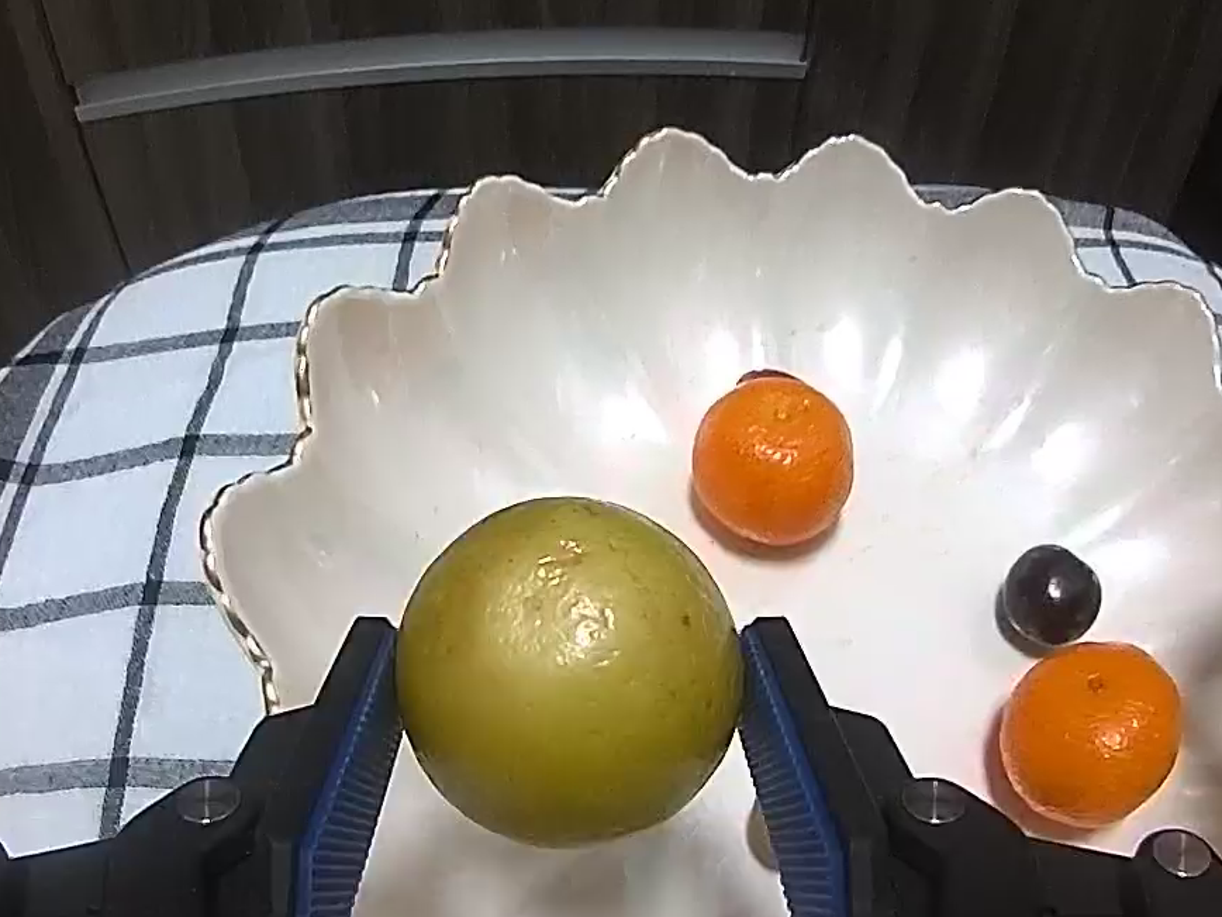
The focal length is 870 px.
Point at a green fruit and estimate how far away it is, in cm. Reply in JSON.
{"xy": [569, 672], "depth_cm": 9.6}
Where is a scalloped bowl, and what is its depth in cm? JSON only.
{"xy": [876, 250], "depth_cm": 26.7}
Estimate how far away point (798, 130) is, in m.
0.665
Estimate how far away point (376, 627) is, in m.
0.115
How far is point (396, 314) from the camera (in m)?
0.217
